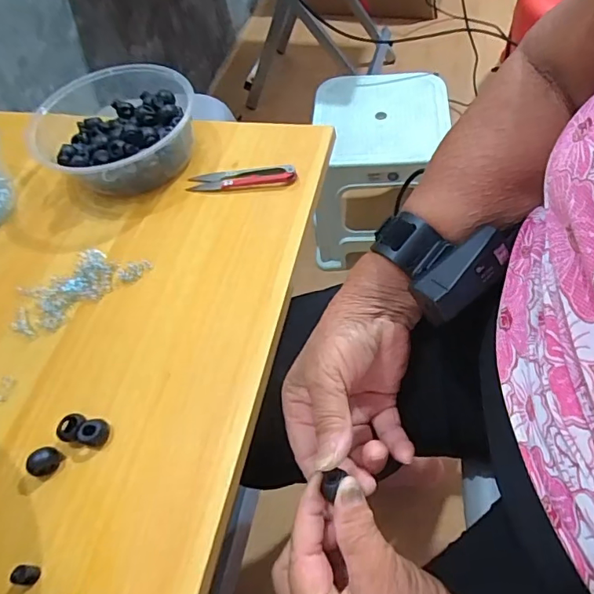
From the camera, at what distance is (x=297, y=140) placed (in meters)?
0.489

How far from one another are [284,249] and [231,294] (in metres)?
0.059

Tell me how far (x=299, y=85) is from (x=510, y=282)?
1226 mm

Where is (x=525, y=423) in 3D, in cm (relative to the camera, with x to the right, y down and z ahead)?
(12.1, 6.5, 24.0)

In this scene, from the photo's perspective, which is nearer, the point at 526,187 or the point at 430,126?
the point at 526,187

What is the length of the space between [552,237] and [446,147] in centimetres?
13.1

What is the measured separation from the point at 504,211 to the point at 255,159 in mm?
268

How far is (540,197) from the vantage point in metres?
0.302

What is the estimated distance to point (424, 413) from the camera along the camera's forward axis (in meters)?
0.779

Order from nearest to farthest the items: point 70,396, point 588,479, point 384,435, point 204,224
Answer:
1. point 588,479
2. point 384,435
3. point 70,396
4. point 204,224

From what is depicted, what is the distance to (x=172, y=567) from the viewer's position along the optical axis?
32.7 cm

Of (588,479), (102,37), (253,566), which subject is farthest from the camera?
(102,37)

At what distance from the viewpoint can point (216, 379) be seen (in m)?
0.387

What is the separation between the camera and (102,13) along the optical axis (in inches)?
39.28

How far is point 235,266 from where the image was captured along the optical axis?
0.433m

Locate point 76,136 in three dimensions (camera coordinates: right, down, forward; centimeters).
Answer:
(-19.8, -15.7, 50.1)

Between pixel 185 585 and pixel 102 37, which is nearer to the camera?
pixel 185 585

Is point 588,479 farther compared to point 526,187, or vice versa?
point 526,187

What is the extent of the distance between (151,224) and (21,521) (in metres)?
0.233

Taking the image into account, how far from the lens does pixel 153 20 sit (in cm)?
115.3

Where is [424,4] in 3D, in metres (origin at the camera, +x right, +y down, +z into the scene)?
(0.398, -0.911, 1.362)

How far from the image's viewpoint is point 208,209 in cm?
46.2

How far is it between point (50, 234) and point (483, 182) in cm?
38.6
